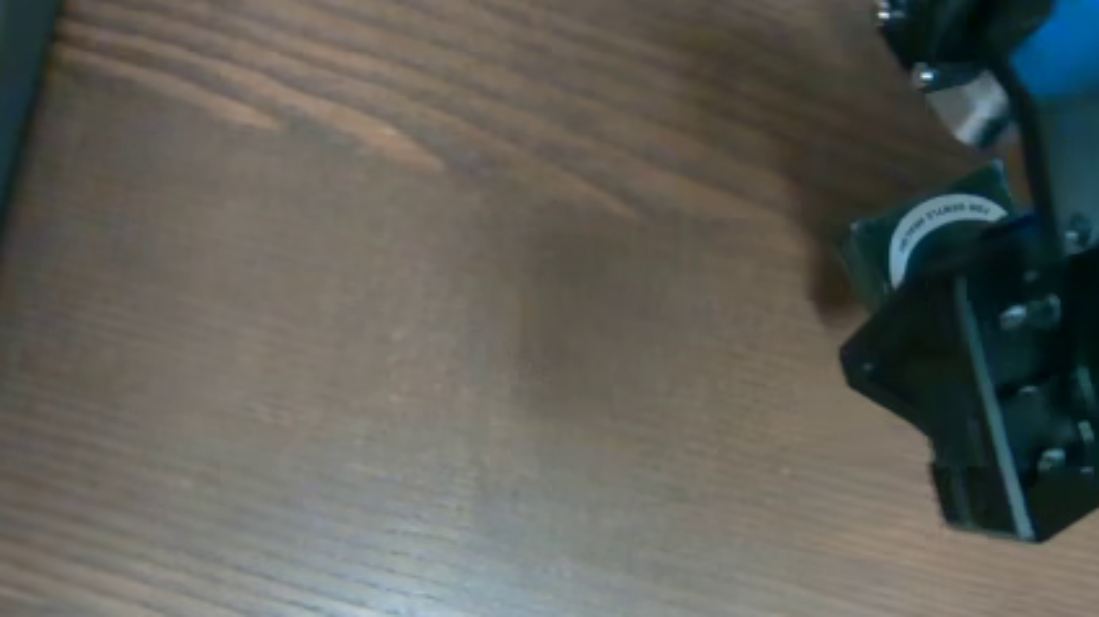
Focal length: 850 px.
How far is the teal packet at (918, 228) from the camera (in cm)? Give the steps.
Actual span ≈ 7.0 cm
Edge pixels: (850, 276), (1001, 171)
Apparent span = √((1001 - 850)² + (276 - 171)²) = 184 px
Depth = focal length · actual span / apparent span = 850 · 7.0 / 184 = 32.3 cm
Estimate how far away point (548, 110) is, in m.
0.318
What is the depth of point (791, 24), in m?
0.331
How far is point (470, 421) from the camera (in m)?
0.308
